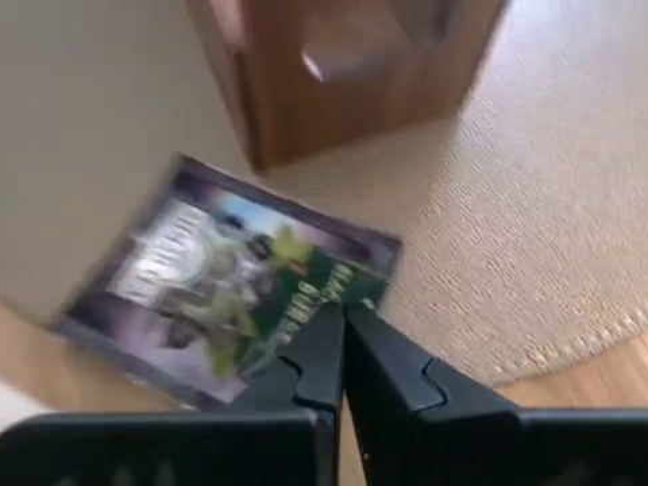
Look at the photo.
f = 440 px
<question>Given the point at column 531, row 138 and the point at column 312, row 340, return the one closer to the camera. Use a full sentence.</question>
<answer>Of the point at column 531, row 138 and the point at column 312, row 340, the lower depth value goes to the point at column 312, row 340.</answer>
<question>Is the point at column 585, row 286 at less than 310 millimeters from the camera?</question>
<answer>Yes</answer>
<question>quick q: the point at column 647, row 23 under 80 millimeters from the cam?</question>
<answer>No</answer>
<question>Which of the point at column 96, row 200 and the point at column 182, row 465 is at the greater distance from the camera? Use a full sentence.</question>
<answer>Given the point at column 96, row 200 and the point at column 182, row 465, the farther one from the lens is the point at column 96, row 200.</answer>
